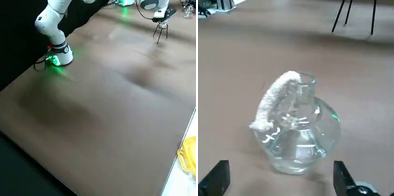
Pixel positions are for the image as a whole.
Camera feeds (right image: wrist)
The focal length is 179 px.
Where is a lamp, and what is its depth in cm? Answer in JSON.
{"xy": [298, 140], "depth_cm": 16.0}
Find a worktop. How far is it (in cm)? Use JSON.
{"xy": [213, 84], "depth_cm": 28.1}
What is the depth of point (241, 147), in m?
0.194
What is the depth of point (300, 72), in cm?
32.5
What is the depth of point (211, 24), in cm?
50.9
